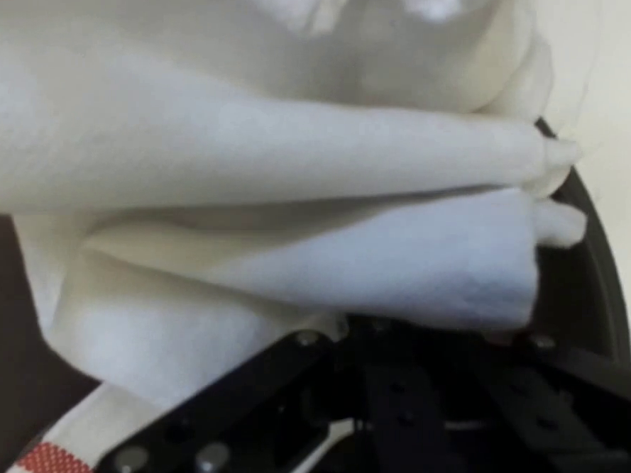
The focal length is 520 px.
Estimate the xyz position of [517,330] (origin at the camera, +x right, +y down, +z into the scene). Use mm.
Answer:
(48, 22, 127)

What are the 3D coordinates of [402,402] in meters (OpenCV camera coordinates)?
(0.015, 0.030, 0.094)

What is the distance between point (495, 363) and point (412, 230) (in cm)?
3.3

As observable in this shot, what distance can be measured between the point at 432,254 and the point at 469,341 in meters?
0.02

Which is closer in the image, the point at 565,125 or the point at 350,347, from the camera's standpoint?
the point at 350,347

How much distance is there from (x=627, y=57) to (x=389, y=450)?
0.20 metres

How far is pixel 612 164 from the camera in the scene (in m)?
0.23

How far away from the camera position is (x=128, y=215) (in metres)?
0.13

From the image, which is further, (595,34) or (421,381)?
(595,34)

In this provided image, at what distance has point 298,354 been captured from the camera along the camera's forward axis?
0.12m

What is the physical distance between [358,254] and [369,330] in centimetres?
2.1

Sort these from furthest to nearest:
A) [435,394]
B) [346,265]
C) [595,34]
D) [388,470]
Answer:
[595,34] → [346,265] → [435,394] → [388,470]

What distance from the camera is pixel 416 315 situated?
0.409ft

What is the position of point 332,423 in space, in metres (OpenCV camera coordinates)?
(0.004, 0.045, 0.125)

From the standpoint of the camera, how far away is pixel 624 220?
0.772 feet

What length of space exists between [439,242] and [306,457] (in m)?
0.06

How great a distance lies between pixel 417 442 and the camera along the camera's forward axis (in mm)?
83

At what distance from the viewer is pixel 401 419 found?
0.09 metres

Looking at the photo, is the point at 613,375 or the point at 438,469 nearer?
the point at 438,469

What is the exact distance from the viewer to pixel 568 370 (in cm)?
11.3

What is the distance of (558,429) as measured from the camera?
8.9 cm

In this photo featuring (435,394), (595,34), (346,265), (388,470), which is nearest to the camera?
(388,470)

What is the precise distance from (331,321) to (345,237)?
3.1cm
